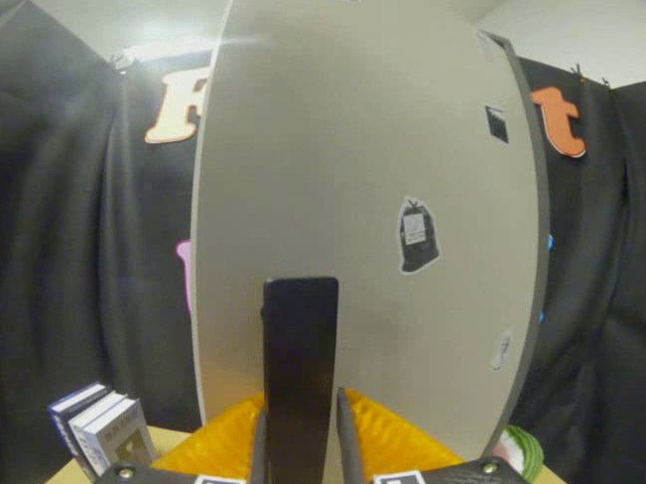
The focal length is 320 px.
(1) How far is the spot at pixel (172, 222) from where the picture was taken?
Options: 4.749 metres | 0.833 metres | 1.488 metres | 2.658 metres
Solution: 0.833 metres
(2) Tell me how far it is between the spot at pixel (78, 377) and the spot at pixel (184, 123).
Options: 1.623 metres | 0.904 metres
Solution: 0.904 metres
(3) If I'm looking through this camera, how far away is the spot at pixel (78, 377)?
Options: 0.651 metres | 1.360 metres
Solution: 0.651 metres
